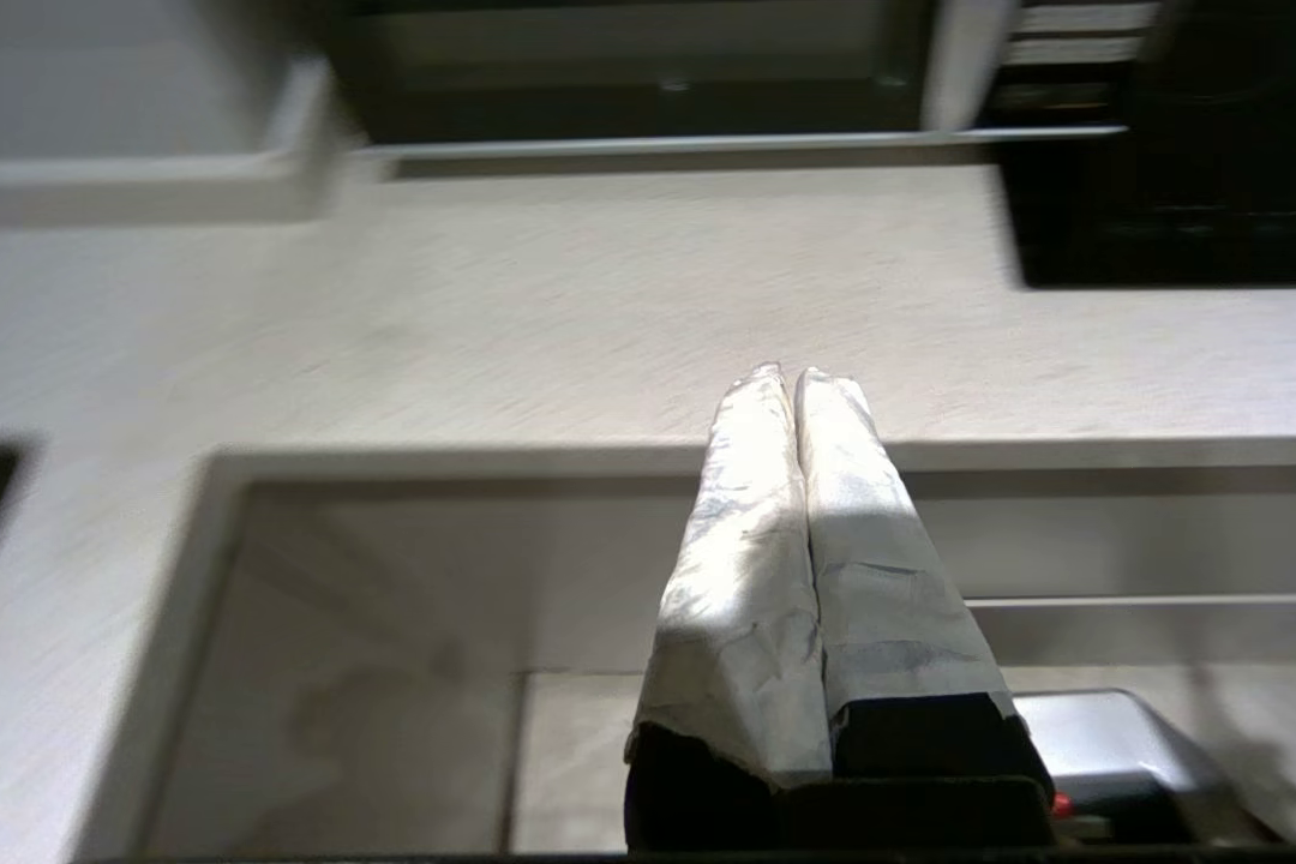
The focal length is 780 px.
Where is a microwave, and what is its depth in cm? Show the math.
Location: (477, 76)
Endpoints: (339, 78), (1129, 78)
Apparent size = 1129 - 339 = 790 px
Actual size: about 46.7 cm
Distance = focal length * actual size / apparent size = 780 * 46.7 / 790 = 46.1 cm
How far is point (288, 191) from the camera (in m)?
0.510
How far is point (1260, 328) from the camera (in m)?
0.458
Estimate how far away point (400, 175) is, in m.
0.550
